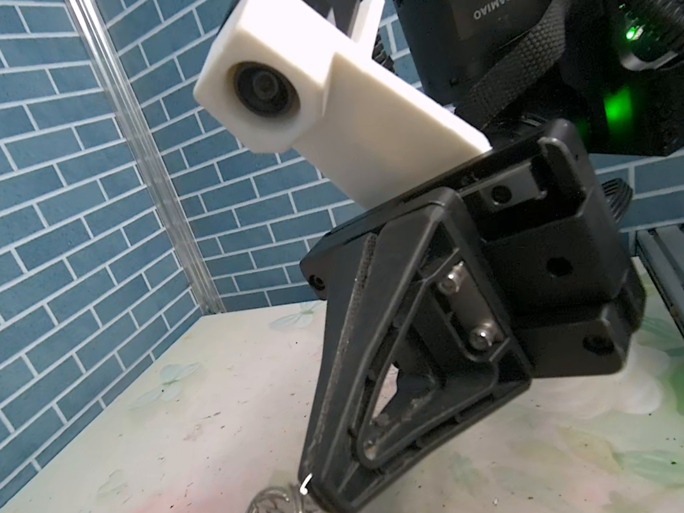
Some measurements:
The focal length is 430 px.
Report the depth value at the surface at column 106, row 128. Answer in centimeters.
around 73 cm
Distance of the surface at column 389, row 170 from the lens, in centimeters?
around 15 cm
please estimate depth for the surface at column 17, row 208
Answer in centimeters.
around 57 cm
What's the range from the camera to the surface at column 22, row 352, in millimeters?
around 532 mm
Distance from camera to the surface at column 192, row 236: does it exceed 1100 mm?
no
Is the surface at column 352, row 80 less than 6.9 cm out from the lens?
no
